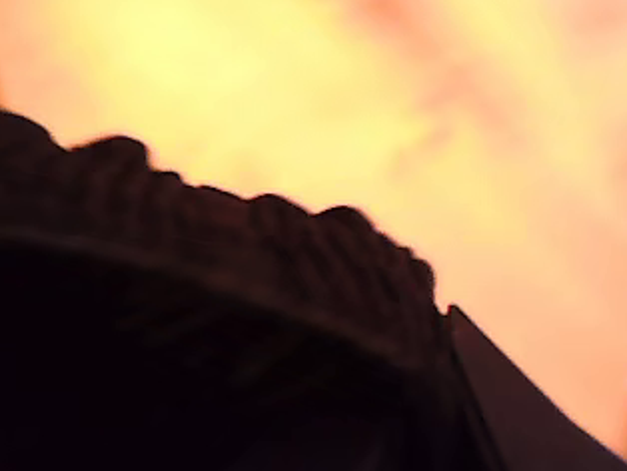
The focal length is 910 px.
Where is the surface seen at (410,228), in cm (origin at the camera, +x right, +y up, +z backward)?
(5.0, 0.3, -46.9)

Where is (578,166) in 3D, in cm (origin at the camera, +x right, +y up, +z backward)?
(16.5, 4.2, -55.2)

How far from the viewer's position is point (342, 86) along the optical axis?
0.457 m

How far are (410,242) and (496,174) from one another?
78mm

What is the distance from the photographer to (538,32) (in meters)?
0.548

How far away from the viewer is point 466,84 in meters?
0.505

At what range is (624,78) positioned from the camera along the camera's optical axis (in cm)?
59.1

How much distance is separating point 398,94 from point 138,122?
147mm

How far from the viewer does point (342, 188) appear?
44.9 cm

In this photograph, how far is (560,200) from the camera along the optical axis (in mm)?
538

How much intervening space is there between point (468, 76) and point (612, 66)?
137 millimetres

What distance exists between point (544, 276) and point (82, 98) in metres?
0.278

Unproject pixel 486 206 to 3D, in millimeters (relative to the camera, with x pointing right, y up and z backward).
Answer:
(96, 16, -502)

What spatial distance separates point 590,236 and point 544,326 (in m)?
0.072

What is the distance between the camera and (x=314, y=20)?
45.2cm

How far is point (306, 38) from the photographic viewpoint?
0.448m

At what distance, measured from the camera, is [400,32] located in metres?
0.483

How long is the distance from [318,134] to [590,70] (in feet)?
0.740
